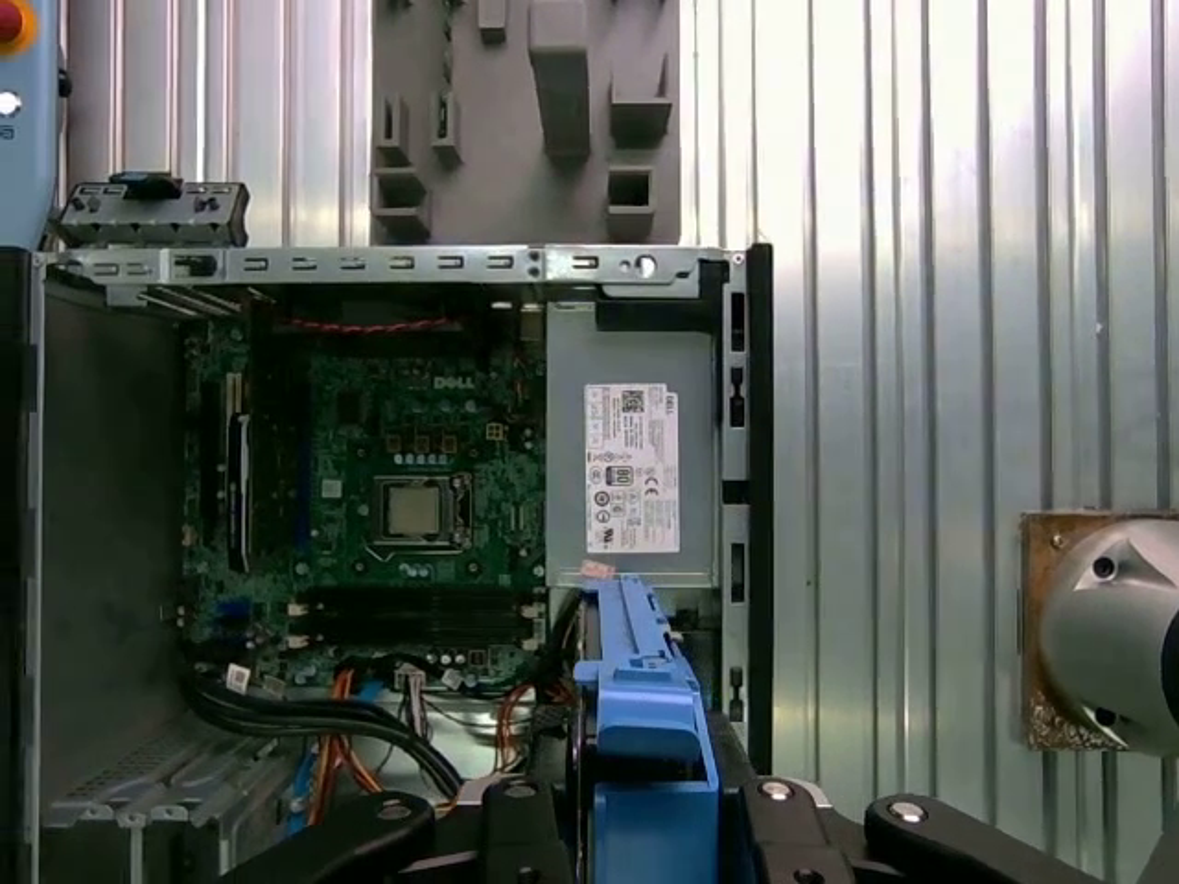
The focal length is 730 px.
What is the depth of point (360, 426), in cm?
47.8
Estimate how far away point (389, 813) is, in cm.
10.2
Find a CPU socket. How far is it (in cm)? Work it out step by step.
Pixel: (419, 511)
Edges: (373, 512), (470, 512)
Size in pixels = 470 - 373 = 97 px
True size ~ 6.3 cm
Depth = focal length * true size / size in pixels = 730 * 6.3 / 97 = 47.4 cm
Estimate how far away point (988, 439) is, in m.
0.491
